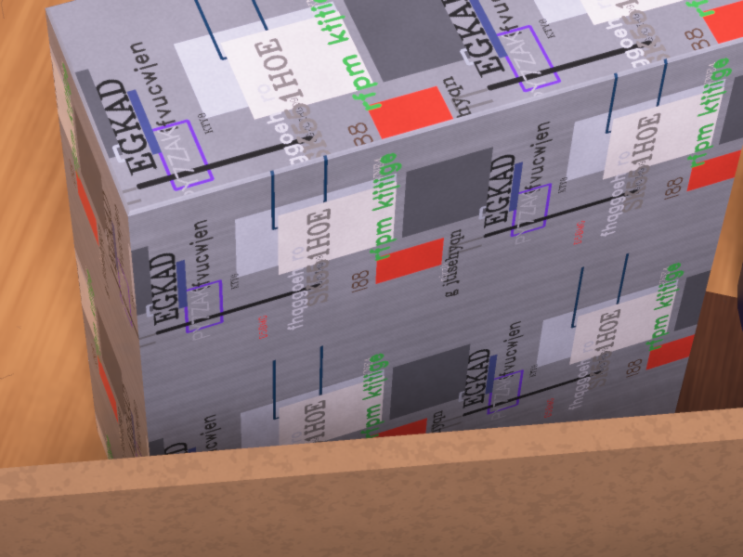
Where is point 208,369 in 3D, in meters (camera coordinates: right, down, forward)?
(-0.041, 0.023, 0.610)

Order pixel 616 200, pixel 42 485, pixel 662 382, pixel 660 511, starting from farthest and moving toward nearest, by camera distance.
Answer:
pixel 662 382, pixel 616 200, pixel 660 511, pixel 42 485

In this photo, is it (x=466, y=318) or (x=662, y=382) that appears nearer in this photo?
(x=466, y=318)

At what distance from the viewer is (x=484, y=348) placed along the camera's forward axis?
0.653 metres

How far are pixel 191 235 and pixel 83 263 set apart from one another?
0.099 m

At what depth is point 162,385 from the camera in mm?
608

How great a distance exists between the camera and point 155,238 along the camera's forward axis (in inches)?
21.90

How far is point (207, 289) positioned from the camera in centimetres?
58.1

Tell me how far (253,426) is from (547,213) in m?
0.099

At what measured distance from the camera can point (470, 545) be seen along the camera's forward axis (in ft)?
1.888

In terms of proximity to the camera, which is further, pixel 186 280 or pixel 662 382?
pixel 662 382

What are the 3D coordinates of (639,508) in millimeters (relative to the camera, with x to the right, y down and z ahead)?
(63, 54, 570)

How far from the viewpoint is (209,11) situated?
58.0 cm

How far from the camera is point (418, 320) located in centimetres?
62.8

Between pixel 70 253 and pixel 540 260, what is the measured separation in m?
0.207

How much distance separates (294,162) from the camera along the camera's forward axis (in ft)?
1.820

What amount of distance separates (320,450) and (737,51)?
14.2 cm

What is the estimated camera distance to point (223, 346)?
604 mm

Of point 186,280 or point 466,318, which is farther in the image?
point 466,318

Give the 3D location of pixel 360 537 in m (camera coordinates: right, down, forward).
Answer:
(-0.002, 0.060, 0.566)

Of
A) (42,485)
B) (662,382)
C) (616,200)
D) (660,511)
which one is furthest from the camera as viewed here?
(662,382)

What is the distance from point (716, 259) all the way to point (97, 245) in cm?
25.1

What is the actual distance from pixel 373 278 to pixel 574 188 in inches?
2.16
